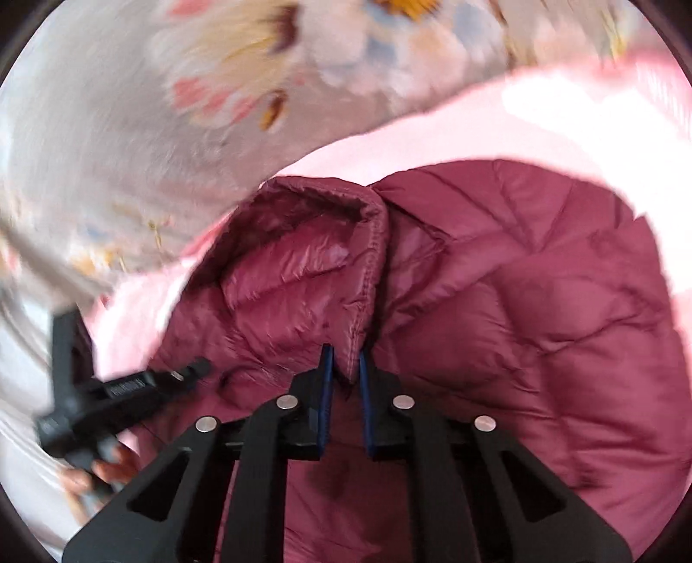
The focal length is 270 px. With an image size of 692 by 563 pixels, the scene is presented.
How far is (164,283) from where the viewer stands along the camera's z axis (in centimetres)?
41.8

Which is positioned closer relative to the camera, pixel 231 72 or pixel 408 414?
pixel 408 414

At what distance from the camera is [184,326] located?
26.0 centimetres

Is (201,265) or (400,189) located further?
(201,265)

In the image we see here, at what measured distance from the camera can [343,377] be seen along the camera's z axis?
116mm

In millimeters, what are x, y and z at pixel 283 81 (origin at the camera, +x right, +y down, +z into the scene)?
(-62, -199, 206)

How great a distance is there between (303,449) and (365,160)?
0.810 feet

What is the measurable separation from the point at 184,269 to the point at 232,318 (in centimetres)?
26.1

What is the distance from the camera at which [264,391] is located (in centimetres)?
18.3

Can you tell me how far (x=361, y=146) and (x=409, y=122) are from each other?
65 millimetres

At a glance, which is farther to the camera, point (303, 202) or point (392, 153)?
point (392, 153)

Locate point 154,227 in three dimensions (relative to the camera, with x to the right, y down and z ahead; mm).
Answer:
(-320, -89, 355)

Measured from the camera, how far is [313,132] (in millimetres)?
277

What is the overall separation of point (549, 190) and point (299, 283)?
0.19m

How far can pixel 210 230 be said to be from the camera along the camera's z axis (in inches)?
15.29

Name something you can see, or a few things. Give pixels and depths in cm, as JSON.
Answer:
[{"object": "pink garment", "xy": [475, 126], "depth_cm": 20.4}]

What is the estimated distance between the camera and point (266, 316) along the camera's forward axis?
206 millimetres

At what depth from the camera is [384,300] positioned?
0.477 ft
